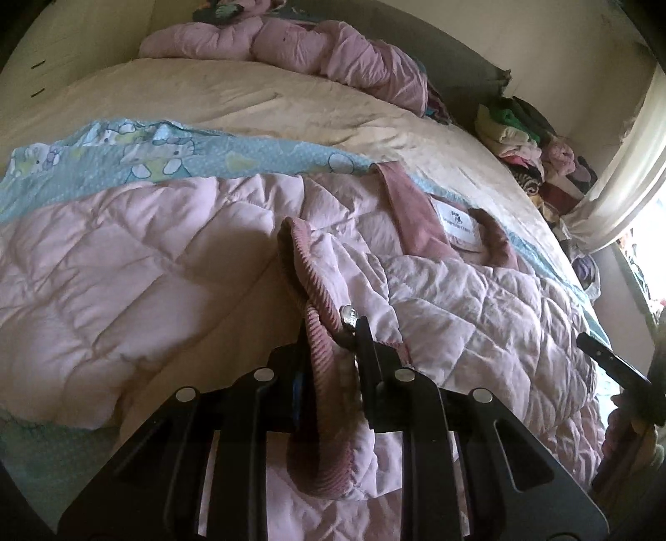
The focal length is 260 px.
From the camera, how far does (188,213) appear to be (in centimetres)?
15.3

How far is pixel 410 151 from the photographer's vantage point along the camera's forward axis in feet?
1.695

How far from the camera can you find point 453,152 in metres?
0.730

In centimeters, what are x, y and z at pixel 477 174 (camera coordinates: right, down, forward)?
(45.4, -28.4, 67.7)

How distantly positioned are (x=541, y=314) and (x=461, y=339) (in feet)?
0.506

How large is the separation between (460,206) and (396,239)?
0.190 meters

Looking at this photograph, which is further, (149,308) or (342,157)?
(342,157)

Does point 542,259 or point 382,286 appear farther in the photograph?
point 542,259

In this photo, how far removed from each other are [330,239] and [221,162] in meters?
0.166

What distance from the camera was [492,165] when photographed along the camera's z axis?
0.934 m

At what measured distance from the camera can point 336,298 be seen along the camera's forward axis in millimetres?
123

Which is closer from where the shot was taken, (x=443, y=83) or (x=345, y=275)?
(x=345, y=275)

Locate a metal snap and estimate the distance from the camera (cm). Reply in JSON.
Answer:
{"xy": [349, 315], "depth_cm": 11.4}

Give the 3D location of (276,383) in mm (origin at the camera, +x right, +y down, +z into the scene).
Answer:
(-18, 39, 77)

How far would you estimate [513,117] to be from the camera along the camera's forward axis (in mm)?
1079

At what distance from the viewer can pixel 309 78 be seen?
787mm

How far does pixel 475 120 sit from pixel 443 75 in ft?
1.329

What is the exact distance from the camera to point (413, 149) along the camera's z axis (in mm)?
542
